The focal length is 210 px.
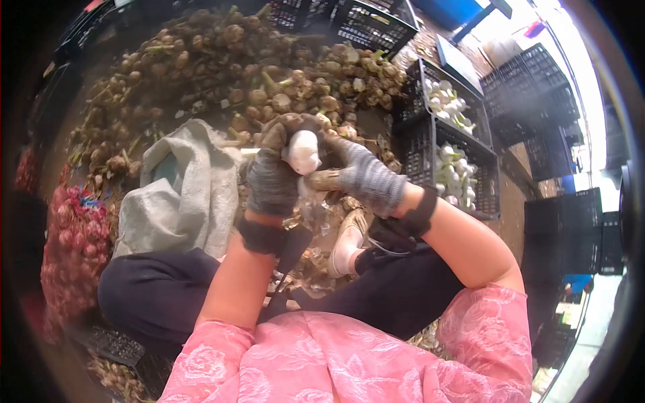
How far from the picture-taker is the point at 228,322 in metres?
0.23

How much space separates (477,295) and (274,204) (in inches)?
11.75

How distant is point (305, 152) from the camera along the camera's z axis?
226mm

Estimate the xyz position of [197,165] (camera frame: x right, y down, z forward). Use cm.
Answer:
(-31.4, -12.0, 45.1)

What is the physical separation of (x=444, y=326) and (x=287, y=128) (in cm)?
39.5

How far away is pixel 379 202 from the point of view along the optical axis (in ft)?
0.76

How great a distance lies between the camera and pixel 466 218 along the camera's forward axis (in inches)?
8.07

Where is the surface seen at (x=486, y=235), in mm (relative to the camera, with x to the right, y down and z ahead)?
(209, 29, 200)

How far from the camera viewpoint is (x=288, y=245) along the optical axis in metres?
0.27

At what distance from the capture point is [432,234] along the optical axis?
0.22 meters

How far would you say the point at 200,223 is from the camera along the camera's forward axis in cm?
45.0

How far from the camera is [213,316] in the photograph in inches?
9.13

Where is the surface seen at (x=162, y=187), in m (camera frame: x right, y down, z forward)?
(-0.435, -0.069, 0.441)

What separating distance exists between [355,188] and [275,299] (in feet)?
1.03

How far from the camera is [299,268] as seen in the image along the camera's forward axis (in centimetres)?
60.0

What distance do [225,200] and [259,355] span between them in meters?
0.39

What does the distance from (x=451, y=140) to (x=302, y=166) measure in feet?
2.21
